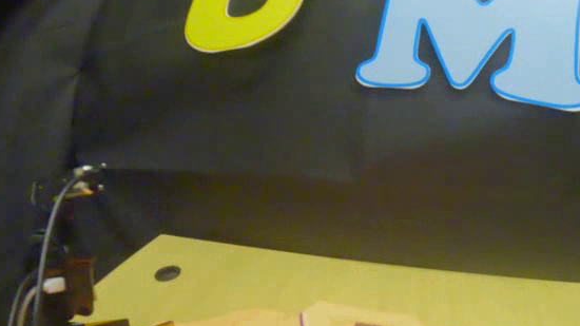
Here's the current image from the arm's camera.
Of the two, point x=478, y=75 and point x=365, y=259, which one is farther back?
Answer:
point x=365, y=259
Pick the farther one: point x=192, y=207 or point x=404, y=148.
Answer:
point x=192, y=207
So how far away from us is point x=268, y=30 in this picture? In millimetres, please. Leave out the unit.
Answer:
560
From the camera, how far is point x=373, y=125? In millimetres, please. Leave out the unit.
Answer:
515
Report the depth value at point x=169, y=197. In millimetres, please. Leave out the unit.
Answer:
721
